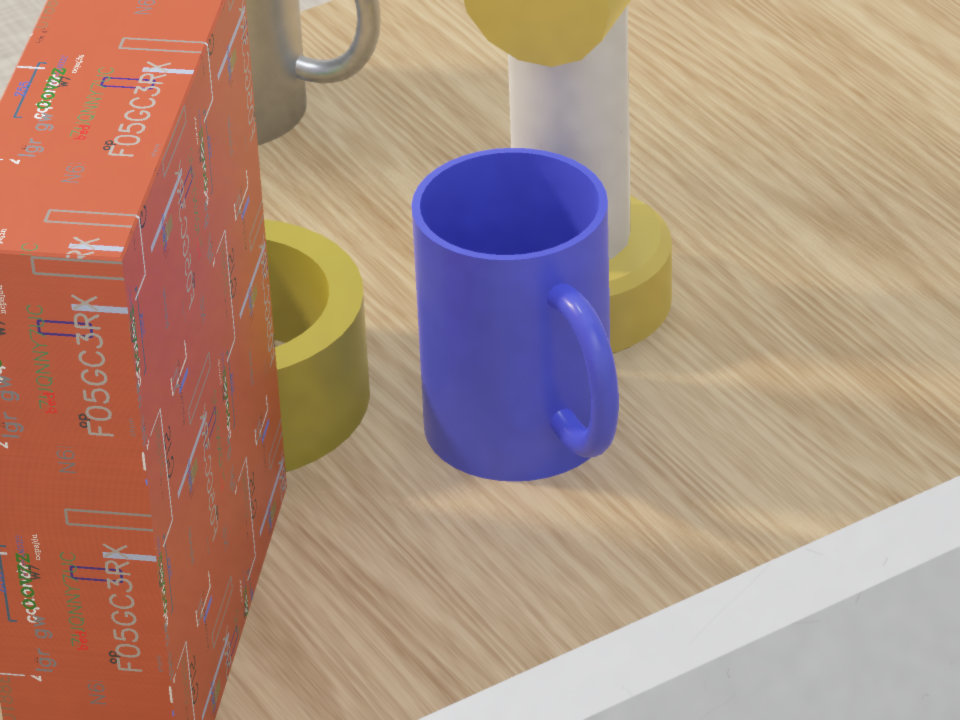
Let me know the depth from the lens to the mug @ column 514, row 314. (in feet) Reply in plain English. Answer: It's about 4 ft away.
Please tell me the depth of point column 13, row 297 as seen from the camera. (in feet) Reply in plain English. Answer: It's about 4 ft away.
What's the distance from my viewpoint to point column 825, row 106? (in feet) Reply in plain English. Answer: Around 5 ft.
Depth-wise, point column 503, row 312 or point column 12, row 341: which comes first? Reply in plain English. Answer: That would be point column 12, row 341.
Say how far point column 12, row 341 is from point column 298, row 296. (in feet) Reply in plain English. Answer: Looks like 1 ft.
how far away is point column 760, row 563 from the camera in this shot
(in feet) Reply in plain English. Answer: About 4 ft.
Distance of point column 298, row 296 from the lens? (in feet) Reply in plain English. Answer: 5 ft, roughly.
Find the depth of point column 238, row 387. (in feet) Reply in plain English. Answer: Depth: 4 ft.
